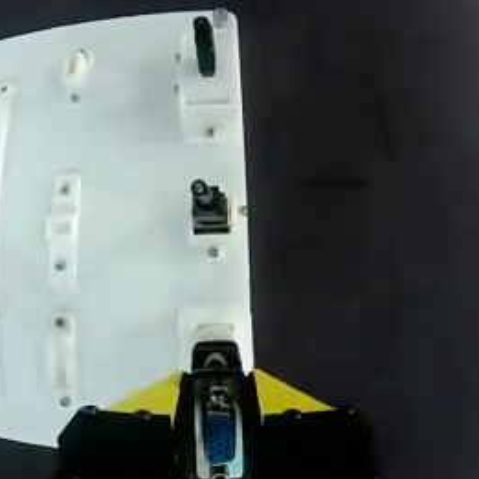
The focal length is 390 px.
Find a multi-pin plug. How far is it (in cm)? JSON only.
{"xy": [217, 432], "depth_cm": 11.3}
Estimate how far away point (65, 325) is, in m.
0.18
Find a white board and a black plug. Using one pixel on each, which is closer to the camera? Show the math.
White board: pixel (131, 142), depth ≈ 19.8 cm
Black plug: pixel (210, 204), depth ≈ 17.0 cm
Comparison: 17.0 < 19.8
Closer: black plug
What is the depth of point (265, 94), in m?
0.21
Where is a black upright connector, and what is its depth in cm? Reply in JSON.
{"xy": [206, 43], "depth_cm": 16.0}
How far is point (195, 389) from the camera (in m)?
0.12
